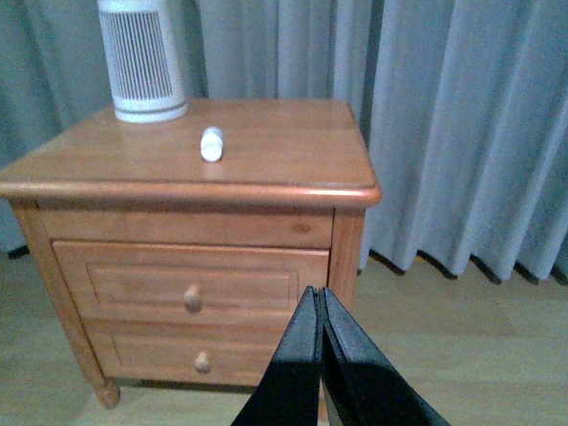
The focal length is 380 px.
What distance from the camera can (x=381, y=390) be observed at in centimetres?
6.5

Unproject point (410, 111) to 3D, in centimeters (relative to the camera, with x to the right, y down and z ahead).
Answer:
(28.2, -22.6, 84.5)

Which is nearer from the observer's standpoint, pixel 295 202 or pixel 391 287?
pixel 295 202

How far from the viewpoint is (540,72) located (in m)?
0.772

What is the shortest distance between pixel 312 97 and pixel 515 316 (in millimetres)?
699

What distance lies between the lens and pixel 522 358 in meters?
0.793

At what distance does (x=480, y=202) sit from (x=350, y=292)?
566 mm

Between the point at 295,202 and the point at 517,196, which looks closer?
the point at 295,202

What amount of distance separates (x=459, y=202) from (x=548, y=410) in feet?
1.532

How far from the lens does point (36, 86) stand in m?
0.880

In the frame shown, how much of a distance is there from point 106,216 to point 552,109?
86.5 cm

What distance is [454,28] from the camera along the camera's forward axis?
689mm

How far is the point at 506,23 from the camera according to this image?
719 mm

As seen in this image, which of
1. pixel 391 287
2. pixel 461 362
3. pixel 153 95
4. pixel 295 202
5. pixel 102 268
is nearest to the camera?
pixel 295 202

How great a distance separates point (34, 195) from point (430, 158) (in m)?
0.744

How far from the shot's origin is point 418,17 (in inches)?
29.05

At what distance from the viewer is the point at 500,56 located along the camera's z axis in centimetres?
75.0

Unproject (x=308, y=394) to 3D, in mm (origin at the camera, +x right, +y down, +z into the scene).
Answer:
(4, 31, 64)

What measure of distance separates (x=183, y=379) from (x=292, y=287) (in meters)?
0.282

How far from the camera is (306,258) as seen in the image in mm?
477

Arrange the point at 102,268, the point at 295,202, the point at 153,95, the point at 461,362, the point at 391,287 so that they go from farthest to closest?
the point at 391,287
the point at 461,362
the point at 153,95
the point at 102,268
the point at 295,202

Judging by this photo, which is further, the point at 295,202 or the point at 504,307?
the point at 504,307

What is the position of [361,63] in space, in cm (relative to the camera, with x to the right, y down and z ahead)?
(16.0, -31.0, 78.7)
